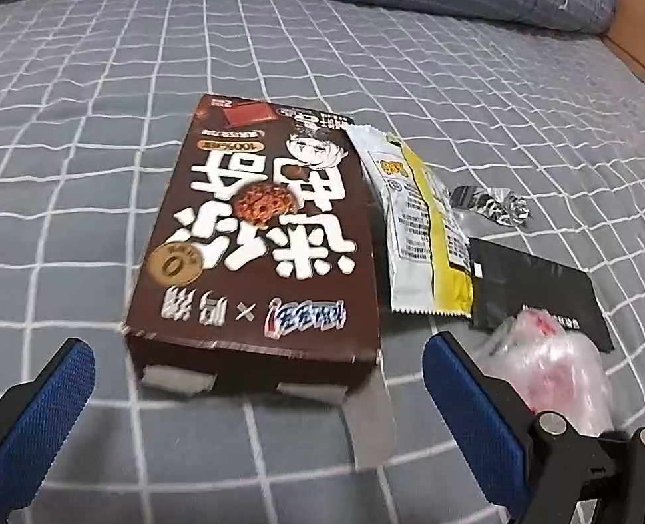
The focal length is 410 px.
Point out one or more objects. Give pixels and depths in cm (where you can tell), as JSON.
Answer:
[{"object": "crumpled clear plastic bag", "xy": [554, 377]}, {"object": "brown snack box", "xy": [261, 254], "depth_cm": 15.6}, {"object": "black packet", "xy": [537, 290], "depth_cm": 23.1}, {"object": "crumpled foil scrap", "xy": [490, 204], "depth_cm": 26.6}, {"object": "white-and-yellow wrapper", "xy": [421, 227], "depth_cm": 20.0}]

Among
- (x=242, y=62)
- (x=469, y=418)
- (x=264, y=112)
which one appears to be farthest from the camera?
(x=242, y=62)

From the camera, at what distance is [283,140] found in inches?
7.86

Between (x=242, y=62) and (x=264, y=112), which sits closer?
(x=264, y=112)

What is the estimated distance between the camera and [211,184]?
0.172 m

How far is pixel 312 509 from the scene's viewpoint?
5.69 inches

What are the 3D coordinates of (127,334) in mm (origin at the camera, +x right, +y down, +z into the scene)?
(-65, 26, 126)

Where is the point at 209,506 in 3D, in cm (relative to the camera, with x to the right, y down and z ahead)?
(-4.0, 9.7, 13.7)

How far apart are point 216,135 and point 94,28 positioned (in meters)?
0.362

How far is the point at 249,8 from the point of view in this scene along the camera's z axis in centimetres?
48.2

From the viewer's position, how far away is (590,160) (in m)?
0.391

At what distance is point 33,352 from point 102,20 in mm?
460

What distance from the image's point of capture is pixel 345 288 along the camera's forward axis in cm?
15.6

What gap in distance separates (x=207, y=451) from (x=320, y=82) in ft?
1.079

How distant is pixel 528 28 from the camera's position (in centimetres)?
79.4

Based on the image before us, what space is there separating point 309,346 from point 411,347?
78 mm

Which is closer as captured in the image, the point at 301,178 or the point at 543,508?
the point at 543,508

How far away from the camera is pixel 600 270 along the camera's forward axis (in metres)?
0.272
